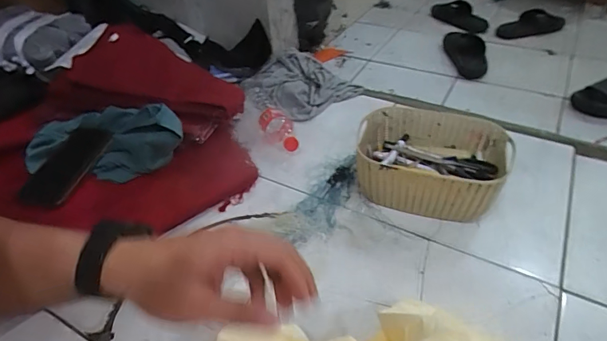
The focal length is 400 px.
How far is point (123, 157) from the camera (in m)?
0.659
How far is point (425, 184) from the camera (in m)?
0.685
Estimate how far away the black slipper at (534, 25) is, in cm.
142.1
